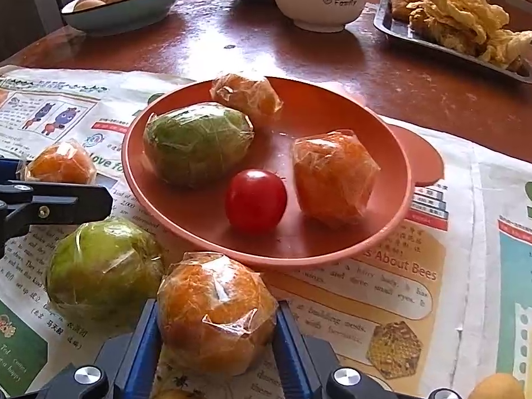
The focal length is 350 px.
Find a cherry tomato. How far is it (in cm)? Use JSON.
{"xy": [256, 199], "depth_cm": 14.7}
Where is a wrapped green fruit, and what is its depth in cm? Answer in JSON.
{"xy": [198, 143], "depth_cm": 16.0}
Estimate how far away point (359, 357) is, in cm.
11.9
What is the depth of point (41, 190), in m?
0.135
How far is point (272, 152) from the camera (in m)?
0.197
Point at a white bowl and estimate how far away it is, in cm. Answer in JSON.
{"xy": [318, 1], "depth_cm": 28.7}
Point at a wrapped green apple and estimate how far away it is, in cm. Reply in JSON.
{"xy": [105, 271], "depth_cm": 11.7}
